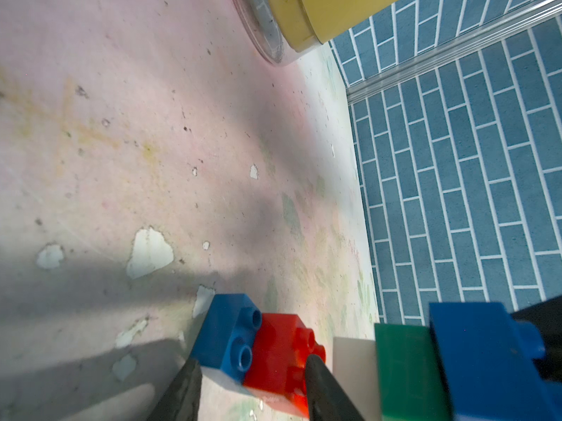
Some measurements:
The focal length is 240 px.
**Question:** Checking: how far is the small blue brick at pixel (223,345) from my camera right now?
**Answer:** 3.7 inches

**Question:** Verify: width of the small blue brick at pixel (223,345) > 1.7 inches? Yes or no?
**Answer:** no

